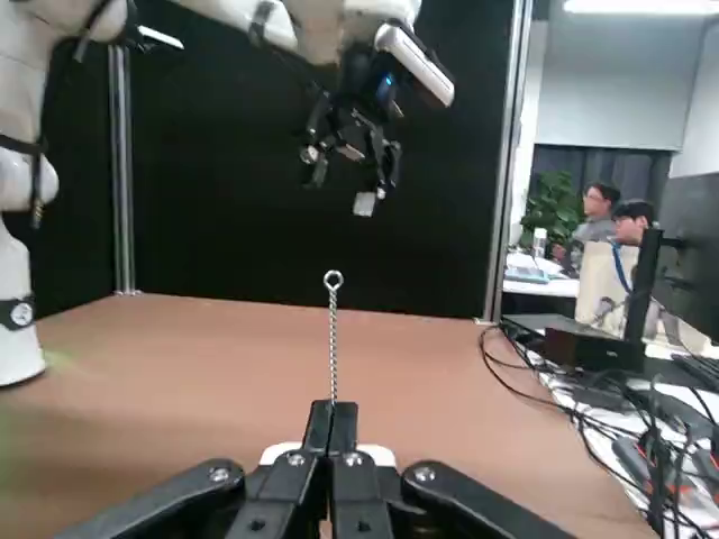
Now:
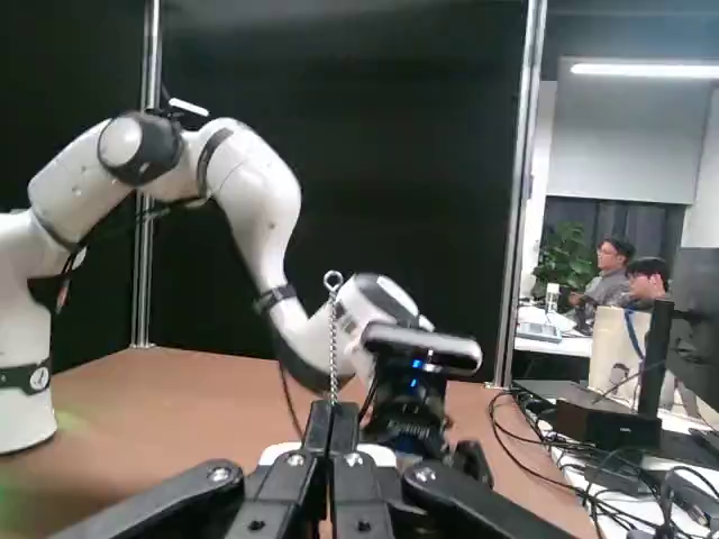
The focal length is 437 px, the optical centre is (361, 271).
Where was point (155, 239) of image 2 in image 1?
[134, 183]
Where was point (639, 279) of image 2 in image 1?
[625, 222]
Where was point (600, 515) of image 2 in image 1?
[586, 428]
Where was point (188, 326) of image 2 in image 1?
[174, 272]
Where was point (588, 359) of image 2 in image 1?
[574, 298]
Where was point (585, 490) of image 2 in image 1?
[573, 408]
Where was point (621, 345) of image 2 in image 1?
[608, 280]
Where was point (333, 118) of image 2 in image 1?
hidden
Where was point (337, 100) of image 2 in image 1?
hidden
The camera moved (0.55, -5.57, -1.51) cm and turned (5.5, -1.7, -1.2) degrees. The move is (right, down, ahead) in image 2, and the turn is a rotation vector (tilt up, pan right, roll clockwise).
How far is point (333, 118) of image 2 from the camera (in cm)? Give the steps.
Same point in image 1: hidden, so can't triangulate
Depth by eye ≈ 131.6 cm
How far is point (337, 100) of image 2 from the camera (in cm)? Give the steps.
Same point in image 1: hidden, so can't triangulate
Depth by eye ≈ 131.0 cm
